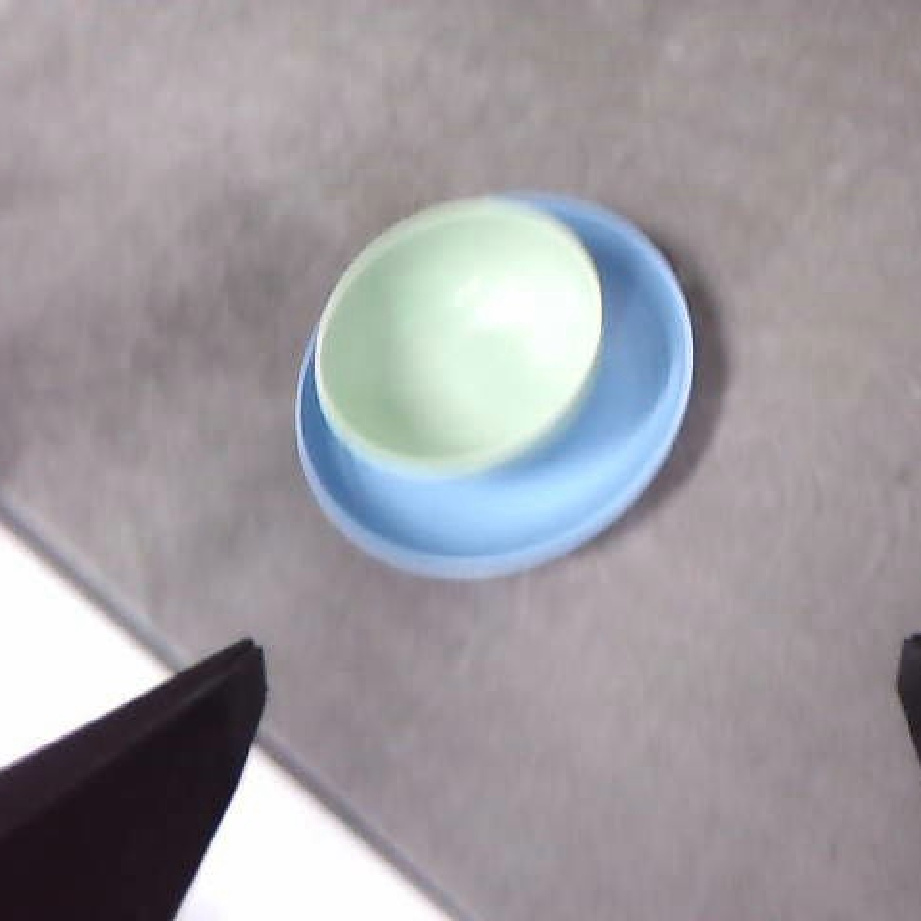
| fingertip distance (the plate near (624,442)) | 280 mm. |
| the bowl near (461,336) sideways distance from gripper | Left 60 mm. |
| the bowl near (461,336) forward distance from tips along the gripper's pointing direction | 322 mm. |
